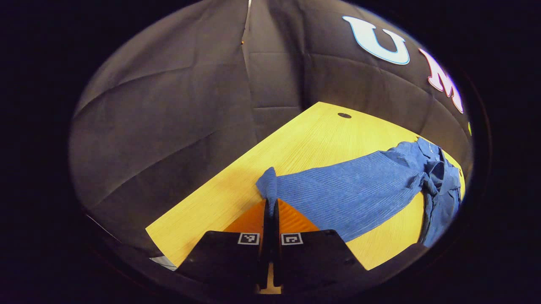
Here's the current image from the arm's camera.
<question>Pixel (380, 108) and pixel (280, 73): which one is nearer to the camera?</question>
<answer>pixel (380, 108)</answer>
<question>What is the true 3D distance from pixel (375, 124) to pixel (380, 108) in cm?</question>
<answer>15.2 cm</answer>
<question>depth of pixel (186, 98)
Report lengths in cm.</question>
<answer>41.7 cm</answer>
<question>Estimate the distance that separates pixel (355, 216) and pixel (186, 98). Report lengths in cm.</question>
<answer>62.9 cm</answer>
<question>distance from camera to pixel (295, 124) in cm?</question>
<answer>37.7 cm</answer>
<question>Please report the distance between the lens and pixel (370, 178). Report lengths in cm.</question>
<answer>18.3 cm</answer>
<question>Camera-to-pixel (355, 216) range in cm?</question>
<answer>13.0 cm</answer>
